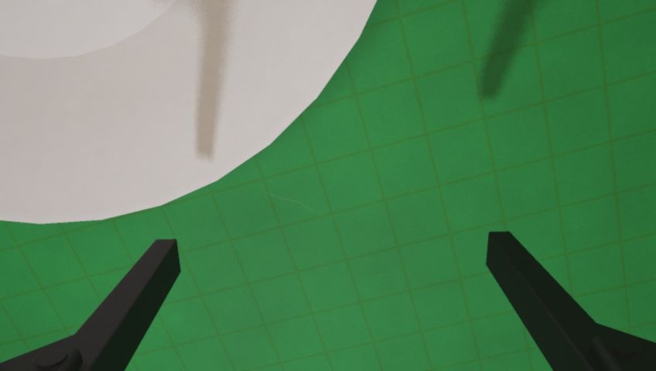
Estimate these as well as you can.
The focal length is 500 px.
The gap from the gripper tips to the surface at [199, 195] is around seven centimetres.
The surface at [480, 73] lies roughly eight centimetres from the fingertips.
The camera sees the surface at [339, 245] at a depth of nineteen centimetres.
